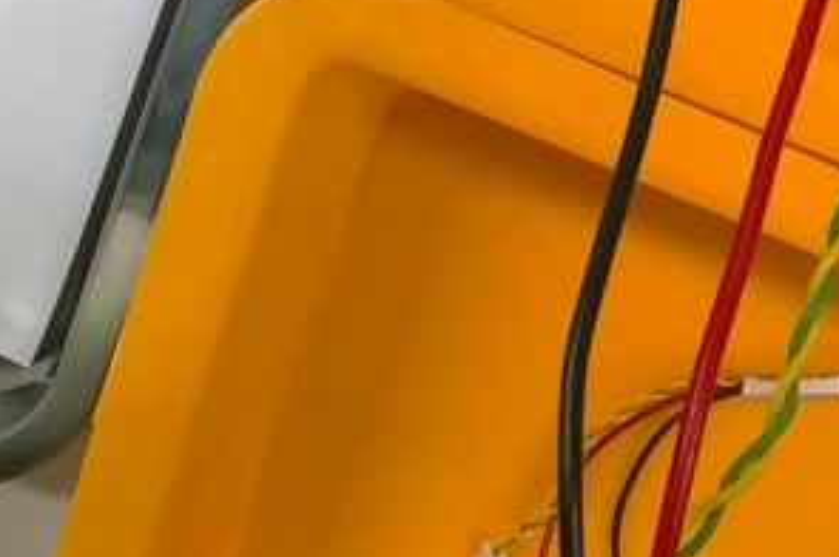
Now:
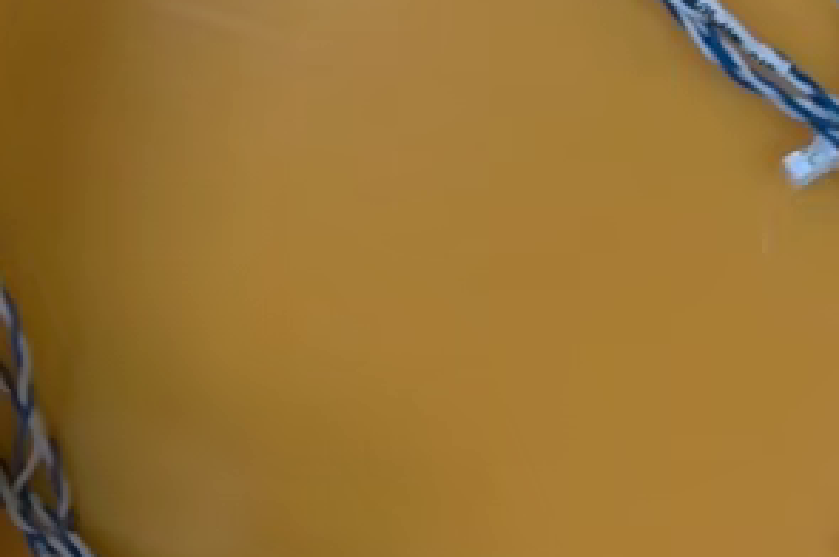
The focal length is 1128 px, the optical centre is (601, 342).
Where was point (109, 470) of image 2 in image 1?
out of view
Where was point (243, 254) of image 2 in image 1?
out of view
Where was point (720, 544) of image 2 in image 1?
out of view
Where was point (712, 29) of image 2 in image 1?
out of view
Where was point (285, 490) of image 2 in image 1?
out of view
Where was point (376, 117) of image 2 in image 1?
out of view
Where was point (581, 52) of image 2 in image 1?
out of view
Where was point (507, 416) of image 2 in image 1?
out of view
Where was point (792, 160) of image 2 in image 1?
out of view
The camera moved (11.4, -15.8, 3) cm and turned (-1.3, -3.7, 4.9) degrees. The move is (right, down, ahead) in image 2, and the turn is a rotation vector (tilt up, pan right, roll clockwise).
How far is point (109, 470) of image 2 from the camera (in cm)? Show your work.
Same point in image 1: out of view, so can't triangulate
Depth: about 20.2 cm
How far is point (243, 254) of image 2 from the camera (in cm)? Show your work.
Same point in image 1: out of view, so can't triangulate
Depth: about 19.1 cm
